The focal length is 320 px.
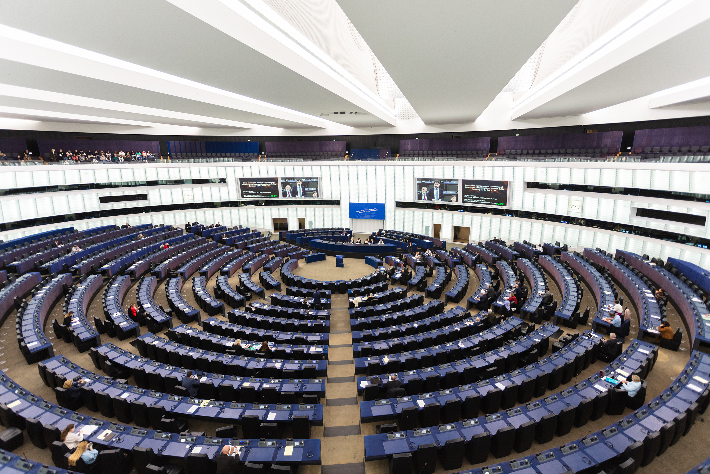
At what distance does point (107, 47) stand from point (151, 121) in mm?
19990

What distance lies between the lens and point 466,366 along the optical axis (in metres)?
9.84

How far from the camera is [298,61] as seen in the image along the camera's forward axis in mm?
12688

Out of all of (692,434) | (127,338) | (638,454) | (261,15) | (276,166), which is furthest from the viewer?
(276,166)

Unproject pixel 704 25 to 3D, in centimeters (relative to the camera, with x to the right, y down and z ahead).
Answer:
(945, -569, 866)

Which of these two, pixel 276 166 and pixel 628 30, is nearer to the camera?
pixel 628 30

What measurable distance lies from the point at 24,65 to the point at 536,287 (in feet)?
74.3

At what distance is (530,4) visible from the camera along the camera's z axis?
7.61m

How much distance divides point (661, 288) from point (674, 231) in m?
5.64

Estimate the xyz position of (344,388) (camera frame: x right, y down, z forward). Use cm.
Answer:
(-34, 492, 1042)

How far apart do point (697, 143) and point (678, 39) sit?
17005mm

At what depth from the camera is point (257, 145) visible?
120ft

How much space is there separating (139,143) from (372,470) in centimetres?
3689

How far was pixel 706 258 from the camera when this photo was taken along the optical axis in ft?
55.7

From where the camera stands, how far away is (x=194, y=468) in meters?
6.53

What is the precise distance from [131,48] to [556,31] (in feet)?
63.3

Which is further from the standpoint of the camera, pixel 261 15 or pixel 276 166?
pixel 276 166

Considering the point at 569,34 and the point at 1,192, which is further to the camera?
the point at 1,192

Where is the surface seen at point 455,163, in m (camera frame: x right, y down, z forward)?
(9.04, -6.58, 28.69)

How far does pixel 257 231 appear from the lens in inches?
1252

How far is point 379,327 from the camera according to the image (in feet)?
46.5

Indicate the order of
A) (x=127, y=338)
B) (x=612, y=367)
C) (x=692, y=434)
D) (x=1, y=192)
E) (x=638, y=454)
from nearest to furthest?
(x=638, y=454)
(x=692, y=434)
(x=612, y=367)
(x=127, y=338)
(x=1, y=192)

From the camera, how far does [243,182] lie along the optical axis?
110 ft
